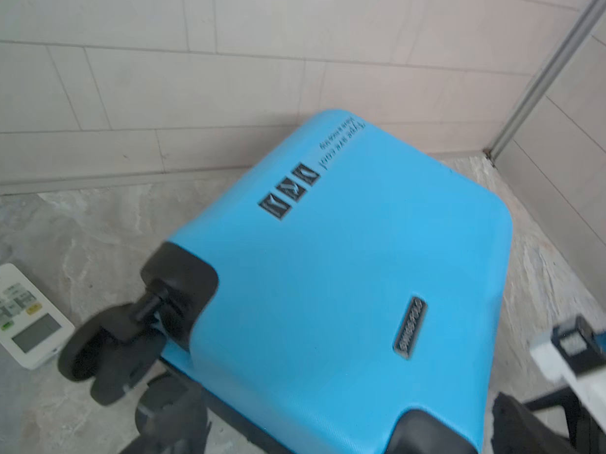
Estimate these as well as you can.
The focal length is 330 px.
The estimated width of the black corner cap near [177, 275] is 0.055 meters.
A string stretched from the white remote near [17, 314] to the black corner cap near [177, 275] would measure 0.288 meters.
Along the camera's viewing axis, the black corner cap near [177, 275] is 0.254 meters out.
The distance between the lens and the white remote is 0.380 meters.
